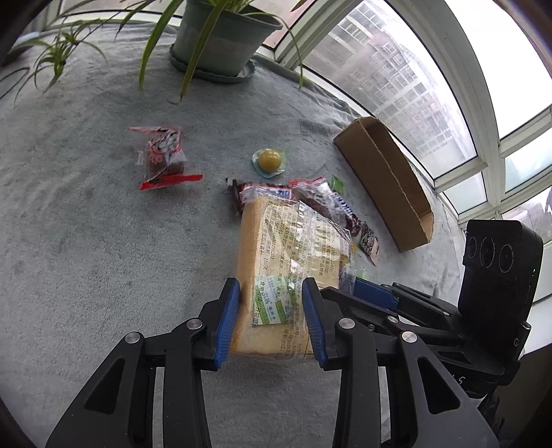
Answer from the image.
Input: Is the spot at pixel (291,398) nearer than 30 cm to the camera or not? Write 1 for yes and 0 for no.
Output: 1
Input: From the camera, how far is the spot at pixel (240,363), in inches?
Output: ~5.7 in
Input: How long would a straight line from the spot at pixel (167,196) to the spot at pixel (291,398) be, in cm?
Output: ~21.3 cm
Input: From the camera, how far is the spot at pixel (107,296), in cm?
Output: ~11.1 cm
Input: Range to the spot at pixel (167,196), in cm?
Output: ~16.2 cm
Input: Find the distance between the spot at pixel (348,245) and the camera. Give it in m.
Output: ~0.156 m
